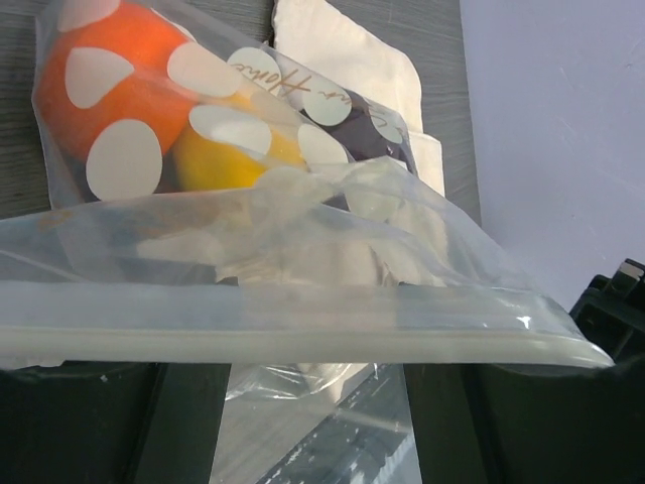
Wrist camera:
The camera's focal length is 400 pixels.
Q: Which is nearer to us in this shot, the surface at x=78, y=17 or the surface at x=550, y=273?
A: The surface at x=78, y=17.
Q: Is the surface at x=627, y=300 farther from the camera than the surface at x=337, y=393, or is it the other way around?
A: The surface at x=337, y=393.
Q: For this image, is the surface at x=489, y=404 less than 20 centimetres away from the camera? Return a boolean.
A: True
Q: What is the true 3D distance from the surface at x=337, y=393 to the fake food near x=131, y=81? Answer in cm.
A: 32.1 centimetres.
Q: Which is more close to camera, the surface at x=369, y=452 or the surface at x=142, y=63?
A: The surface at x=142, y=63.
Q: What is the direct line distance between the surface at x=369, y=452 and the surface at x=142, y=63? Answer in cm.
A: 41.4 centimetres.
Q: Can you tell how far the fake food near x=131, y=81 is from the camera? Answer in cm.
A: 16.7 centimetres.
